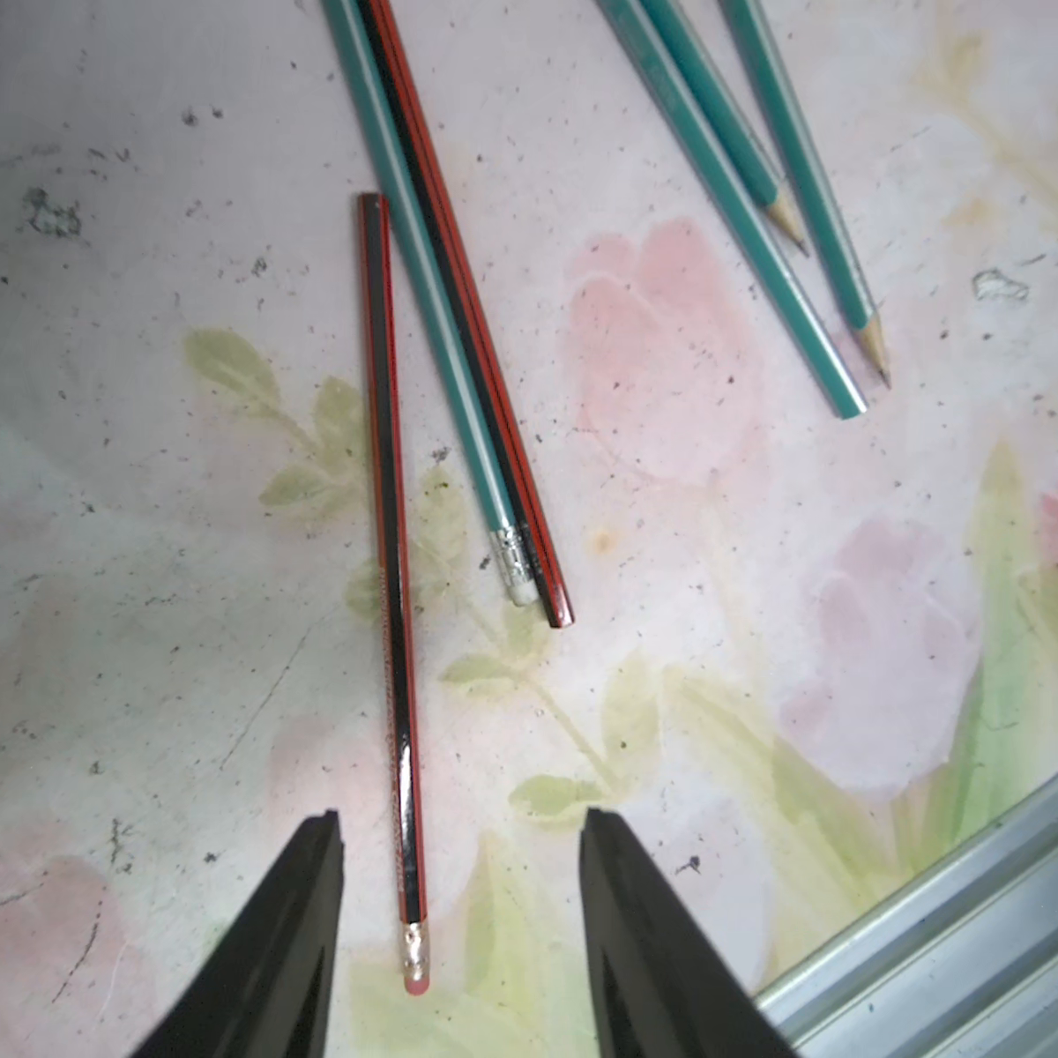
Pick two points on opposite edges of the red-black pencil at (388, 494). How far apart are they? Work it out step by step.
Actual size ≈ 19.4 cm
Opposite edges: (371, 194), (417, 994)
Size in the image = √((417 - 371)² + (994 - 194)²) = 801 px
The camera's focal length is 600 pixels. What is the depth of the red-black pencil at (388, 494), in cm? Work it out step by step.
Distance = focal length × actual size / size in the image = 600 × 19.4 / 801 = 14.5 cm
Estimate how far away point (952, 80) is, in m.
0.165
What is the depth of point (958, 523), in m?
0.175
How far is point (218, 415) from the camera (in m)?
0.147
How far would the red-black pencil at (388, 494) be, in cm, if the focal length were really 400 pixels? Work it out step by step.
Distance = focal length × actual size / size in the image = 400 × 19.4 / 801 = 9.7 cm
